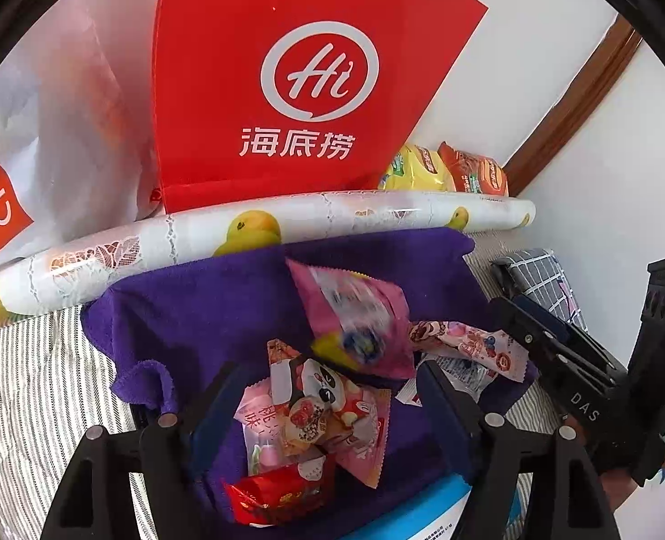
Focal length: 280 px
1. Work out whether the point at [304, 512] or the point at [231, 248] is the more distant one.
The point at [231, 248].
2. Distance of the point at [269, 116] from the lens? I need it in inches.
6.9 in.
3. Can you tell how much farther the camera is from the point at [516, 203] than from the point at [487, 78]? I need it in inches.
3.5 in.
